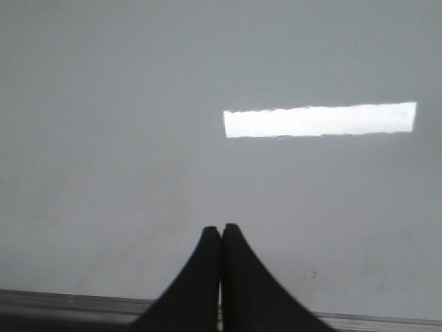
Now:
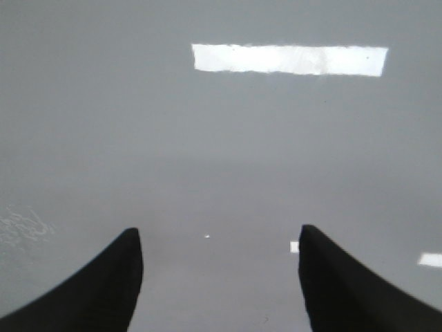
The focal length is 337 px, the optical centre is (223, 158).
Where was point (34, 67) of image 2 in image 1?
[73, 41]
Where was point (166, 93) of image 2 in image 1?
[194, 49]
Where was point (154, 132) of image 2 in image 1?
[183, 85]
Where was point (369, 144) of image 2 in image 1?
[413, 74]
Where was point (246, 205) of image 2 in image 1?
[282, 146]
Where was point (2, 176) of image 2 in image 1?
[34, 140]
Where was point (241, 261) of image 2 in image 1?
[280, 206]
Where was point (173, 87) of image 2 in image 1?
[201, 44]
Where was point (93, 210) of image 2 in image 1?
[120, 164]
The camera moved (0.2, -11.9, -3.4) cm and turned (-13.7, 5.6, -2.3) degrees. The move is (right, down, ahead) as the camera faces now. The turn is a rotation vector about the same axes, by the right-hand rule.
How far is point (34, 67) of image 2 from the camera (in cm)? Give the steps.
Match in image 1: (73, 41)
Lens distortion: small
With the camera's turn undone = (73, 41) rotated by (13.7, -5.6, 2.3) degrees = (16, -78)
Parallax in y = -78 − 67 = -145 px
Pixels from centre = -78 − 158 = -236 px
Depth = (focal length × move down − pixels from centre × move ahead) / parallax = (337 × (-11.9) − (-236) × (-3.4)) / (-145) = (-4010.3 − 802.4) / (-145) = -4812.7 / (-145) = 33.2 cm
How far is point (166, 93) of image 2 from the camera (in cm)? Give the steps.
Match in image 1: (194, 49)
Lens distortion: small
With the camera's turn undone = (194, 49) rotated by (13.7, -5.6, 2.3) degrees = (162, -54)
Parallax in y = -54 − 93 = -147 px
Pixels from centre = -54 − 158 = -212 px
Depth = (focal length × move down − pixels from centre × move ahead) / parallax = (337 × (-11.9) − (-212) × (-3.4)) / (-147) = (-4010.3 − 720.8) / (-147) = -4731.1 / (-147) = 32.2 cm
